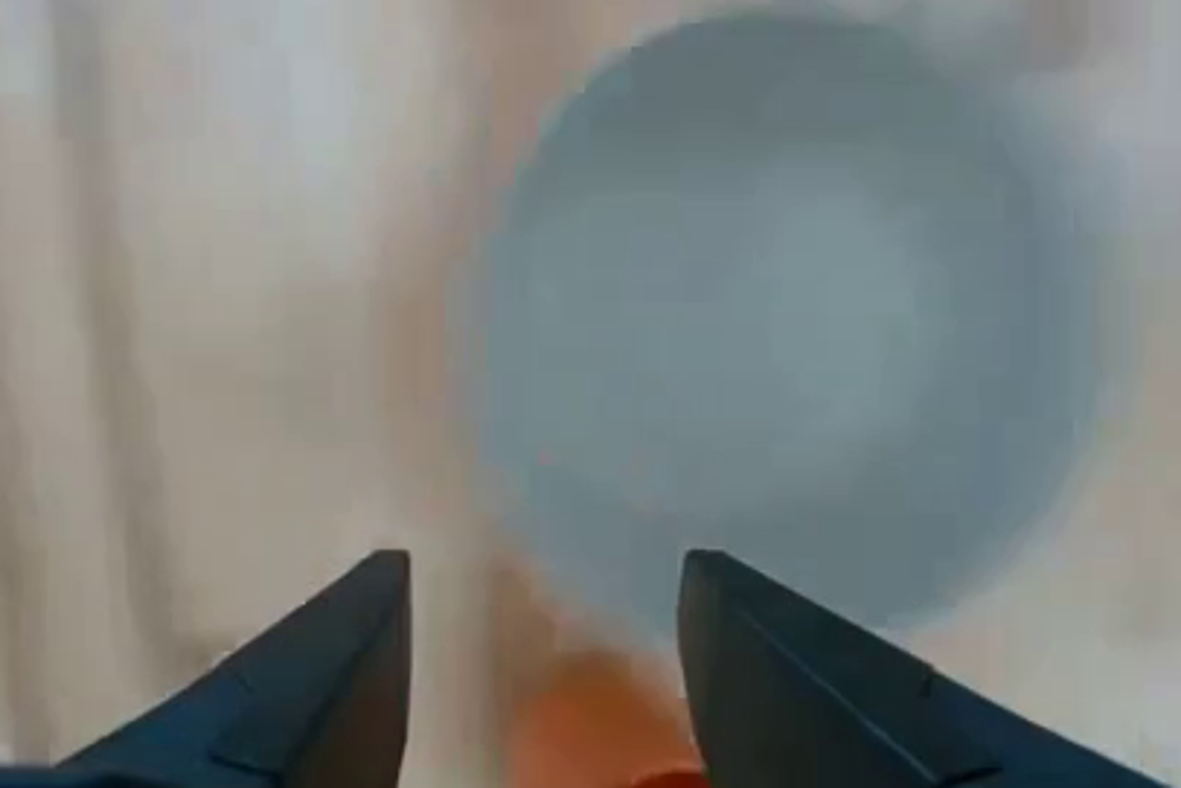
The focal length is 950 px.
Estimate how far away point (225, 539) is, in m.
0.312
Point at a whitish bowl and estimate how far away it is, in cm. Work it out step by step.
Pixel: (795, 344)
Opposite edges: (481, 346), (1093, 300)
Size in the image = √((1093 − 481)² + (346 − 300)²) = 614 px
Physical size ≈ 17.9 cm
Distance = focal length × physical size / size in the image = 950 × 17.9 / 614 = 27.7 cm
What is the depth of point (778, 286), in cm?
29.1
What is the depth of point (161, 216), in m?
0.296
